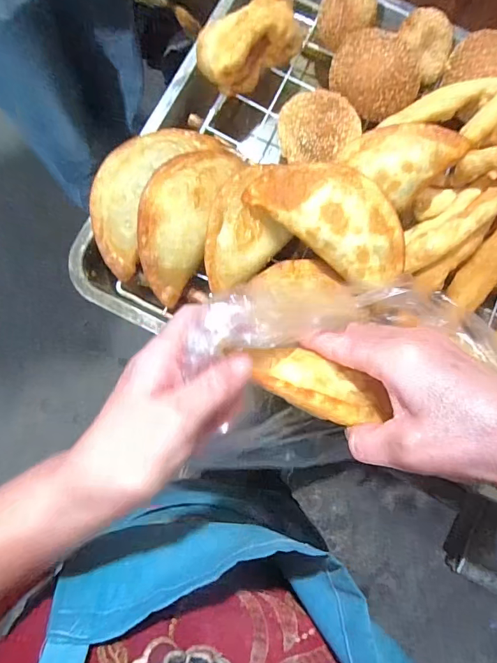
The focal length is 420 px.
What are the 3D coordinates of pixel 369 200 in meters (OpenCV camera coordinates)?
(0.094, -0.102, 0.337)

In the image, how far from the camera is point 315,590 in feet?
0.851

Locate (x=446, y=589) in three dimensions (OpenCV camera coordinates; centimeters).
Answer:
(12.1, 15.7, 25.3)

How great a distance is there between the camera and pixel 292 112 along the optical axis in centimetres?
39.3

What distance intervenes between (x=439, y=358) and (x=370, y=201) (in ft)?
0.546

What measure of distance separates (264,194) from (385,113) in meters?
0.150

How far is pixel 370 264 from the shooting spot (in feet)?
1.091

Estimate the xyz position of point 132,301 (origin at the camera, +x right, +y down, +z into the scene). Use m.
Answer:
(-0.100, -0.026, 0.364)

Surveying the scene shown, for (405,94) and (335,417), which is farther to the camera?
(405,94)

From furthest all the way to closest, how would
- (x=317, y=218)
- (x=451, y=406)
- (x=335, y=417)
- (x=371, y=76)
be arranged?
1. (x=371, y=76)
2. (x=317, y=218)
3. (x=335, y=417)
4. (x=451, y=406)

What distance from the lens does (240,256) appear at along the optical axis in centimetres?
35.4

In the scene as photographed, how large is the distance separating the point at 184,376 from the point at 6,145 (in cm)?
71.8

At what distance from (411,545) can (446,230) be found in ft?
0.777

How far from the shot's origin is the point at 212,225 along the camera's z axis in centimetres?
34.6

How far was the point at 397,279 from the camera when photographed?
34.7 cm

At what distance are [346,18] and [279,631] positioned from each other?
1.587ft

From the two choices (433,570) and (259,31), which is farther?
(259,31)

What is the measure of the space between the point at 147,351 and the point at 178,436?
2.00 inches

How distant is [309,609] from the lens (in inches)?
9.94

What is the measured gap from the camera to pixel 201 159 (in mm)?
358

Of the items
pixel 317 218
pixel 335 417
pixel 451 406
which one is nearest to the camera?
pixel 451 406

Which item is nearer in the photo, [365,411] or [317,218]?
[365,411]

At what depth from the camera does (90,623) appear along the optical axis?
0.202 metres
